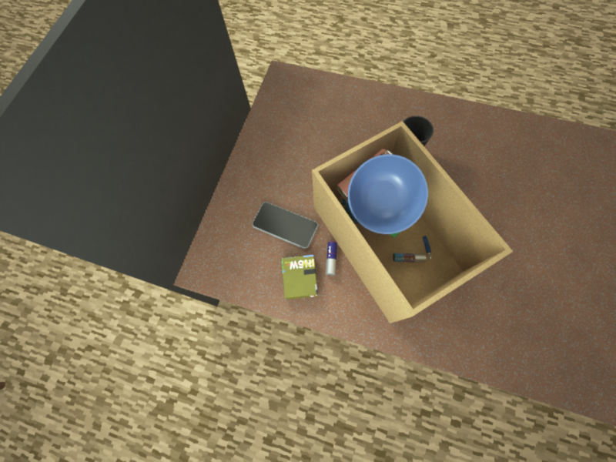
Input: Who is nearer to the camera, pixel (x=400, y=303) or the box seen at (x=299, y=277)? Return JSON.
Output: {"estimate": "pixel (x=400, y=303)"}
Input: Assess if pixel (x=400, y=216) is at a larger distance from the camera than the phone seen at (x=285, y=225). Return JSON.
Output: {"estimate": false}
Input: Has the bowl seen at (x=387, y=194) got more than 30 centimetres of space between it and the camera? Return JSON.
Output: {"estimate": true}
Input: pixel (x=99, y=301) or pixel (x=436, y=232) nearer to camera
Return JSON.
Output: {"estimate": "pixel (x=436, y=232)"}
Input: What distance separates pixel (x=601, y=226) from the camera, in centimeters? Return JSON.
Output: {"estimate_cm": 70.2}
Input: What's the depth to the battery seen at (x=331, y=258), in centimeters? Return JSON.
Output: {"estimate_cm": 68.3}
